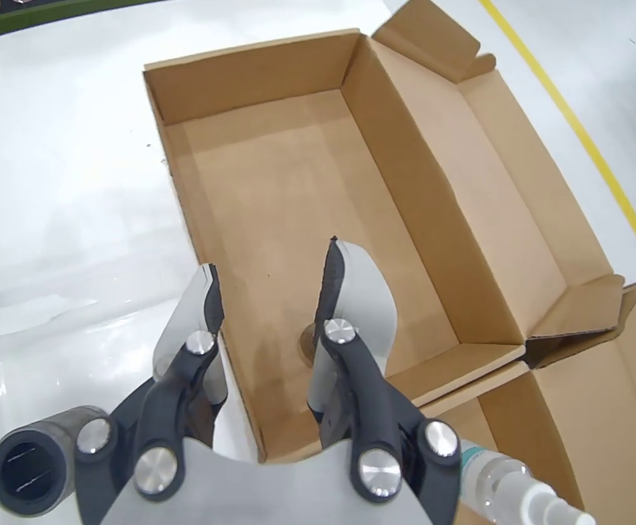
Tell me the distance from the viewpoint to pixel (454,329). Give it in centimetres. It's about 30 centimetres away.
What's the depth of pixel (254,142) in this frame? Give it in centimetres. It's 31 centimetres away.
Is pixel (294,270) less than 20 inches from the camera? Yes
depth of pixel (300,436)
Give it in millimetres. 201 millimetres.
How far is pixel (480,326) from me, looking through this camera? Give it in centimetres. I'd say 27 centimetres.
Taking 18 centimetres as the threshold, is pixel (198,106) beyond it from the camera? Yes
